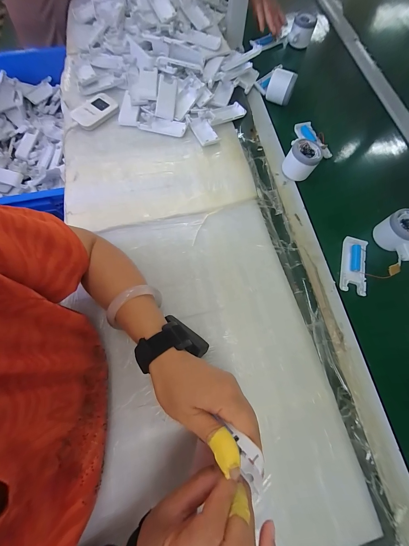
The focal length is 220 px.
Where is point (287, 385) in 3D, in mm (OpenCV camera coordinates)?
(116, 158, 314)

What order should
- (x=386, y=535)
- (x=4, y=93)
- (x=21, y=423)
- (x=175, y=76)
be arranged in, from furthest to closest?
(x=4, y=93), (x=175, y=76), (x=386, y=535), (x=21, y=423)

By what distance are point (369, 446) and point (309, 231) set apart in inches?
12.98

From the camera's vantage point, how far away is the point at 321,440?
29.5 centimetres

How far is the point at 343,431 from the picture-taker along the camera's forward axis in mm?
302

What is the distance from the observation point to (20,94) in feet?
2.165

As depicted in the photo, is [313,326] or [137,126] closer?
[313,326]

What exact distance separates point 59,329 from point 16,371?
53 mm

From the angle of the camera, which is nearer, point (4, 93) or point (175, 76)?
point (175, 76)

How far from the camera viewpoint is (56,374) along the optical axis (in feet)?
0.706

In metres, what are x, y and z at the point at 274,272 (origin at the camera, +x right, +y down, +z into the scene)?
(0.117, -0.001, 0.376)

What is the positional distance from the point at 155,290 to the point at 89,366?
11.5cm

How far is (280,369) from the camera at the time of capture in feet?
1.058

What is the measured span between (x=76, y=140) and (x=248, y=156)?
35.6cm

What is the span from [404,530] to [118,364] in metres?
0.410

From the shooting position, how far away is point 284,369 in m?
0.321

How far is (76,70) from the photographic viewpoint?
51.1 cm

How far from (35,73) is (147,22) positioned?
15.74 inches

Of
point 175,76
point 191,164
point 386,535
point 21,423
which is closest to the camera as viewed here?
point 21,423

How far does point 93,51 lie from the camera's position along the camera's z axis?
521 millimetres

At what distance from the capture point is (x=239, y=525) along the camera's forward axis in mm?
168

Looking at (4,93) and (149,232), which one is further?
(4,93)

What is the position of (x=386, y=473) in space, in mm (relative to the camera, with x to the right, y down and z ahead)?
(234, 258, 288)
